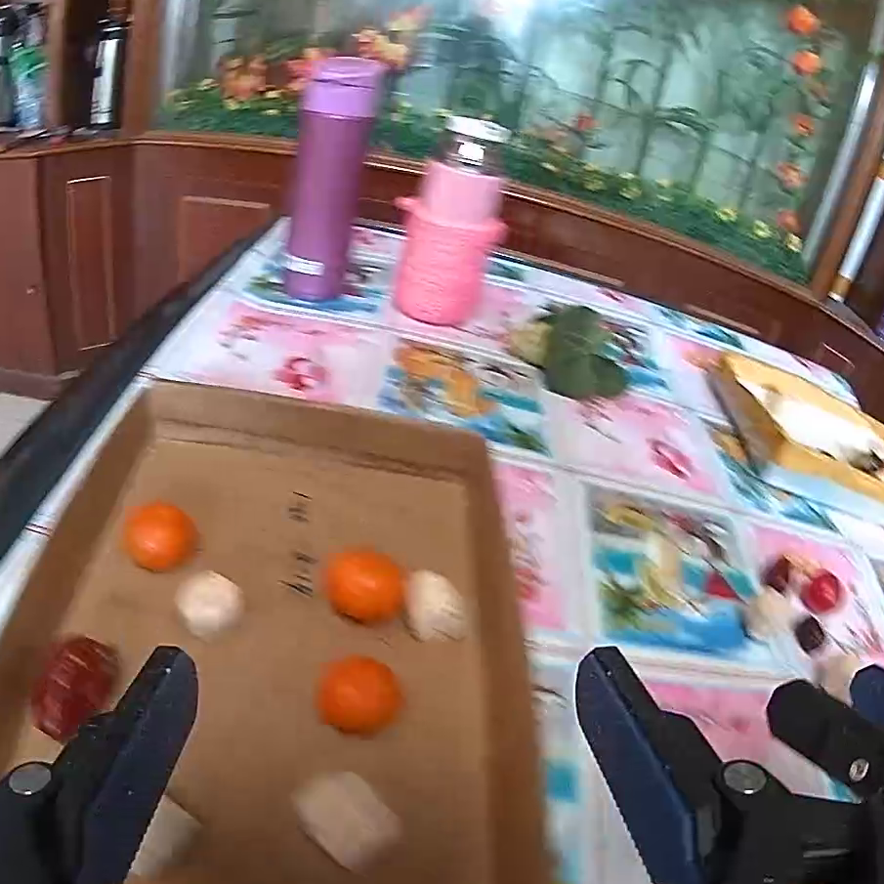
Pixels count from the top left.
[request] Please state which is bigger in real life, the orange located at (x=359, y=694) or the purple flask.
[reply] The purple flask.
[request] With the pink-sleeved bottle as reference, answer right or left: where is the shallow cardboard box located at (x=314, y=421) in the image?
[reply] Left.
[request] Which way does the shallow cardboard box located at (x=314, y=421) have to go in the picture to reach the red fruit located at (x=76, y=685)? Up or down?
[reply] Down.
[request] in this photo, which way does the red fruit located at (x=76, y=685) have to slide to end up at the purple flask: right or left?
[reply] Right.
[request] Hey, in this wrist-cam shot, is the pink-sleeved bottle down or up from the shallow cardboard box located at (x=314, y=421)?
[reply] Up.
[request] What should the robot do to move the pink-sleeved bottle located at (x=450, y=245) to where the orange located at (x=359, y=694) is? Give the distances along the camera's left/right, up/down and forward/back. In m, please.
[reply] 0.063 meters to the left, 0.283 meters down, 0.255 meters back.
